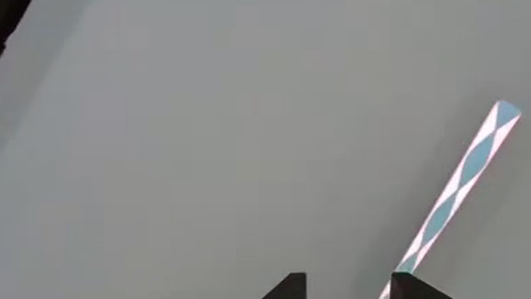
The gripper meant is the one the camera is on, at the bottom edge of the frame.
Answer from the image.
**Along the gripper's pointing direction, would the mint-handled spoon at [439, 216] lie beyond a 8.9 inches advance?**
No.

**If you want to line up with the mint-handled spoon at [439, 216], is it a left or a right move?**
Right.

